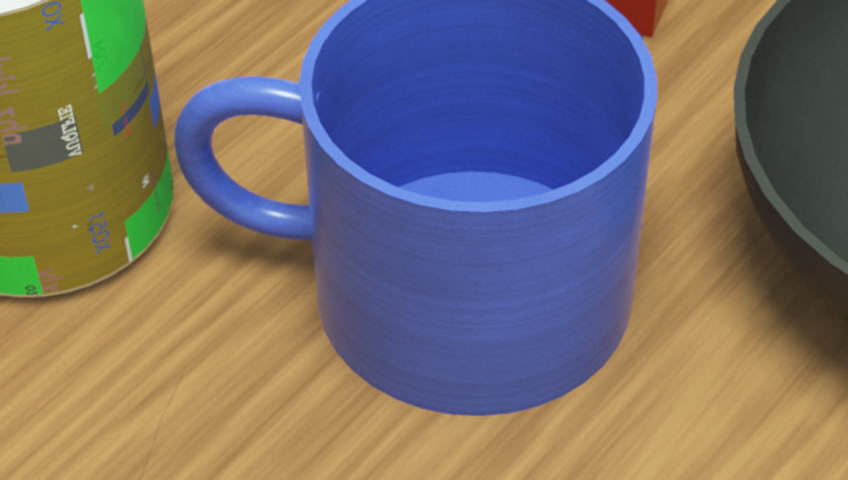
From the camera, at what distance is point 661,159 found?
1.770 ft

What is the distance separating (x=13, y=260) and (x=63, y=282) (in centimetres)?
1.6

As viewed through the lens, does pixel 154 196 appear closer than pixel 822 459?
No

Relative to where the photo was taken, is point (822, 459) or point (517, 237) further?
point (822, 459)

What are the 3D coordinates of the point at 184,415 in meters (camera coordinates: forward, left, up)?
(0.479, 0.063, -0.046)

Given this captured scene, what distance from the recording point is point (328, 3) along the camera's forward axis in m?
0.587

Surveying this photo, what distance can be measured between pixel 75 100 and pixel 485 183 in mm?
129

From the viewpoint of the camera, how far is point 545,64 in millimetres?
493

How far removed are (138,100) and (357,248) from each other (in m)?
0.078

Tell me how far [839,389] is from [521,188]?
108mm

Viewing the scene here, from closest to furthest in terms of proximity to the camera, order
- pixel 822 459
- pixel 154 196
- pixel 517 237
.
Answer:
1. pixel 517 237
2. pixel 822 459
3. pixel 154 196

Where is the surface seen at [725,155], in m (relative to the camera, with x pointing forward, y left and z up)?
(0.540, -0.089, 0.025)

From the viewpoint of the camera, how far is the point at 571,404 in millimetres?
481

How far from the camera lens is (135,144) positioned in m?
0.485

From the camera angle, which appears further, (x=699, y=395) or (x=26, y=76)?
(x=699, y=395)

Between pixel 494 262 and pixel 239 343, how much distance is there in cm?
9.5

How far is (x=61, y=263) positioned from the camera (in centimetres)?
49.3

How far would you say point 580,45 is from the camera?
47.9 centimetres

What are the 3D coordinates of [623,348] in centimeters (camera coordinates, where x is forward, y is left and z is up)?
(49.3, -5.4, -2.9)

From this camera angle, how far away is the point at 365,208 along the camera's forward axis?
0.432 meters

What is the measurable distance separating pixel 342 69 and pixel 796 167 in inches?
5.31

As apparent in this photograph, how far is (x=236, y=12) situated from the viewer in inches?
23.03

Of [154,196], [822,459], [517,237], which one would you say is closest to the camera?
[517,237]
